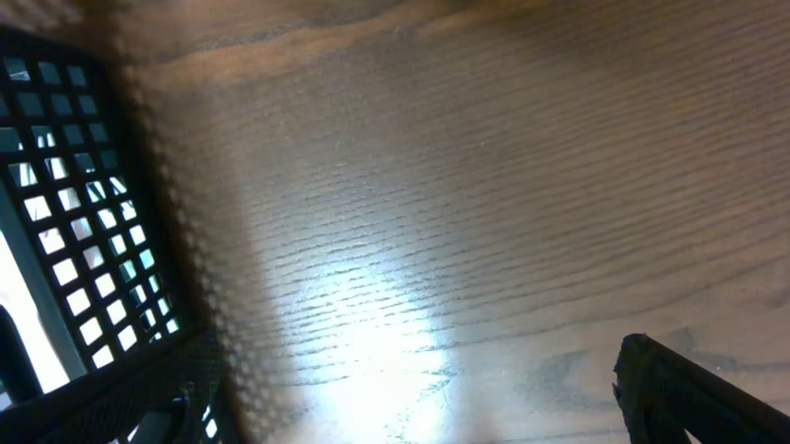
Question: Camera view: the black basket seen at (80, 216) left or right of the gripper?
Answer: Going by the photo, left.

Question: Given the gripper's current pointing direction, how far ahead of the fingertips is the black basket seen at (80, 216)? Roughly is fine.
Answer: Something like 7 cm.

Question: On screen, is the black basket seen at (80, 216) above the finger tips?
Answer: Yes.

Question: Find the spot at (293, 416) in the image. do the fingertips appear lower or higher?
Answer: The fingertips are higher in the image.

